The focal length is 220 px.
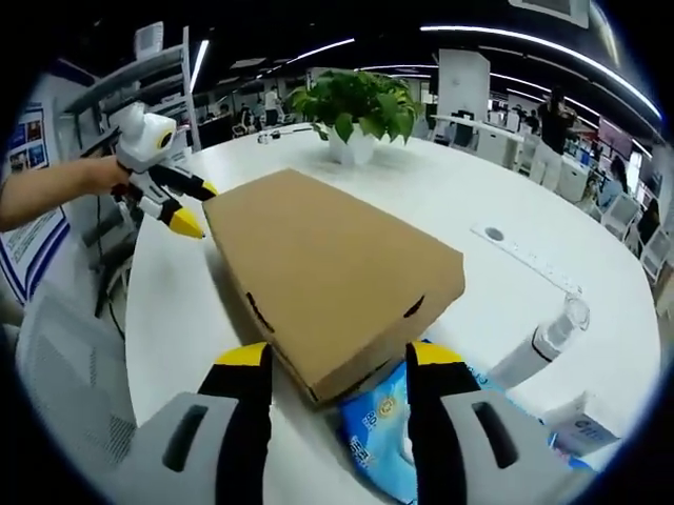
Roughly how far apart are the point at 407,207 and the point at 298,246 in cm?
29.3

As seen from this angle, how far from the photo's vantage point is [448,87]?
3768 mm

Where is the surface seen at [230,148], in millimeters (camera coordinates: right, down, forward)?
(-609, -564, 1056)

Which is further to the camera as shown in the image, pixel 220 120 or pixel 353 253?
pixel 220 120

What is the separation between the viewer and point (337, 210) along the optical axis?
0.713 feet

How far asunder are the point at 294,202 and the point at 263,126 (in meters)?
5.62

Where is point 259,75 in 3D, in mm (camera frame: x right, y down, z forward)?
(-2196, -4860, 4510)

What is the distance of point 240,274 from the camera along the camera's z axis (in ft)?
0.52

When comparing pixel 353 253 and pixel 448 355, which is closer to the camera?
pixel 448 355

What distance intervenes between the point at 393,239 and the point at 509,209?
16.94 inches

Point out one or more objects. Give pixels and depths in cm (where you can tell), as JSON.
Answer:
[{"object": "power strip", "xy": [532, 261]}, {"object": "clear spray bottle", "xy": [542, 342]}, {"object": "white carton", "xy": [585, 426]}, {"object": "blue soft packet", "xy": [379, 421], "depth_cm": 11.8}]

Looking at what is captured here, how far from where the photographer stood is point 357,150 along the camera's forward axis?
1.942 feet

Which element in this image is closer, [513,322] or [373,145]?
[513,322]

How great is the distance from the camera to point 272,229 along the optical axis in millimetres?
201

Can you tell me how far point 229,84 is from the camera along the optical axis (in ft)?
14.18

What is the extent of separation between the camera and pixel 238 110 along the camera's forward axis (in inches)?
181.62

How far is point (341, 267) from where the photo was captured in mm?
156

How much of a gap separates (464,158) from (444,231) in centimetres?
58.2
